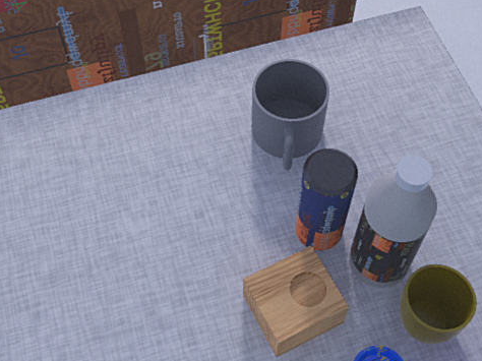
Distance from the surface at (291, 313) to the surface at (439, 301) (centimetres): 16.3 centimetres
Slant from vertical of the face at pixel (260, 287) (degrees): 90 deg
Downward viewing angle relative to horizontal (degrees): 61 deg
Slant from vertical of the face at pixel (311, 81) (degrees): 0 deg
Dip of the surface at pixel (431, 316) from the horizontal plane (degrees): 0 deg
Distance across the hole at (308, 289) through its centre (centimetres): 3.7 centimetres
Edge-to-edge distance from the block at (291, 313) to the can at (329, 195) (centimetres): 1.6 centimetres
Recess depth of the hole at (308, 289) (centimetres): 0.7 centimetres
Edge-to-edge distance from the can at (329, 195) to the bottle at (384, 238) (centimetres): 1.4 centimetres
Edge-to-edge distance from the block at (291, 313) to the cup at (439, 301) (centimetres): 5.1 centimetres
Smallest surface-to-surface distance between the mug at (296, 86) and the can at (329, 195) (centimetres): 3.8 centimetres
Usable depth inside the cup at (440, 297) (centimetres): 6.7 centimetres
